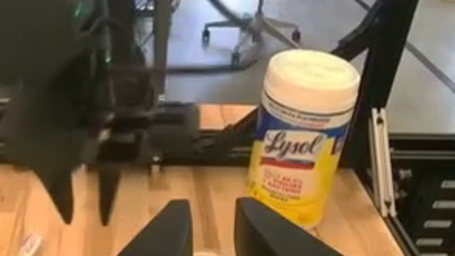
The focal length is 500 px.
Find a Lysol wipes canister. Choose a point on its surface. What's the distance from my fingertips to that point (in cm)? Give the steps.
Where the fingertips would meet: pixel (217, 212), depth ~ 11.0 cm
Lysol wipes canister: pixel (310, 79), depth ~ 55.6 cm
Forward = object depth - fingertip depth = 55.6 - 11.0 = 44.6 cm
Right of the fingertips ~ 14.5 cm
Down from the fingertips ~ -7.0 cm
Total distance = sqrt(forward**2 + right**2 + down**2) = sqrt(44.6**2 + 14.5**2 + (-7.0)**2) = 47.4 cm
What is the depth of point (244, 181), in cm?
73.3
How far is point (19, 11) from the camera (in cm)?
24.7
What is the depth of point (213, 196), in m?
0.702
